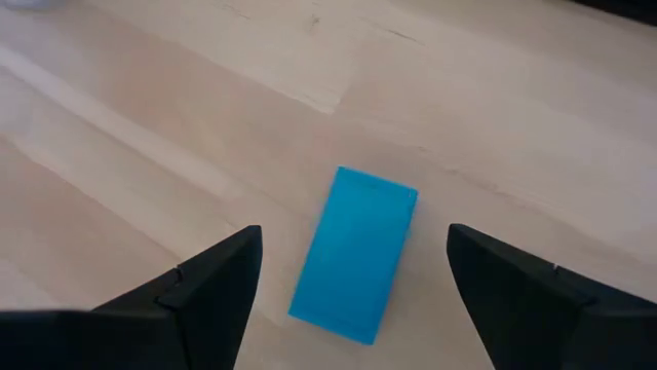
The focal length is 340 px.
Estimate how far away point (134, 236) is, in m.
0.161
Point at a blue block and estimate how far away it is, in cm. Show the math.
Pixel: (355, 254)
Edges: (329, 330), (380, 178)
Size in pixels = √((380 - 329)² + (330 - 178)²) = 160 px
Real size ≈ 6.1 cm
Depth = focal length × real size / size in pixels = 340 × 6.1 / 160 = 13.0 cm
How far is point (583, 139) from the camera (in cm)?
14.0
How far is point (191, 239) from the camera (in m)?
0.156
